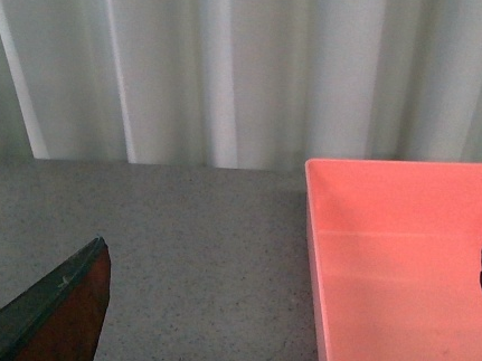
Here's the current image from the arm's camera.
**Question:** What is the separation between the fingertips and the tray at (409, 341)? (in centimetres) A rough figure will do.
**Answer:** roughly 38cm

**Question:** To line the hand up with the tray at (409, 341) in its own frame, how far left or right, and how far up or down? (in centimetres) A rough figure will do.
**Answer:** 14cm right and 29cm down

